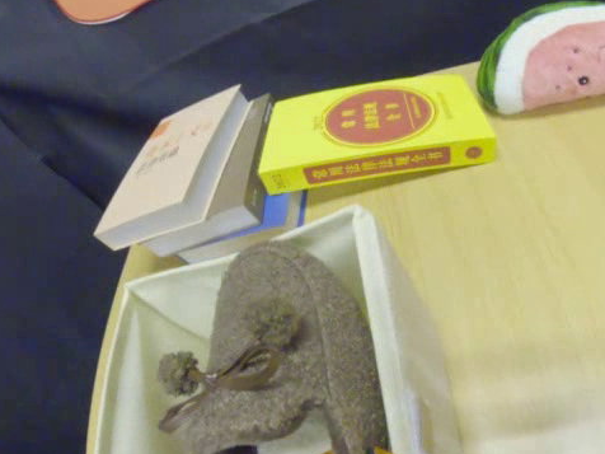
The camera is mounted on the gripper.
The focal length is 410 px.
Q1. How big is the depth gap between pixel (104, 176) and pixel (399, 188) (mm)?
A1. ~459 mm

Q2. depth from camera for pixel (512, 57)
Answer in mm.
A2. ~406 mm

Q3. How much distance separates the camera from pixel (554, 151) (mm)?
A3. ~402 mm

Q4. how far is pixel (104, 176) from pixel (385, 106) in real life
Answer in mm.
A4. ~725 mm

Q5. What distance separates pixel (181, 188) from the camera (mm)?
A5. ~441 mm

Q6. Camera-to-pixel (385, 106) range (mm)?
A6. ~489 mm

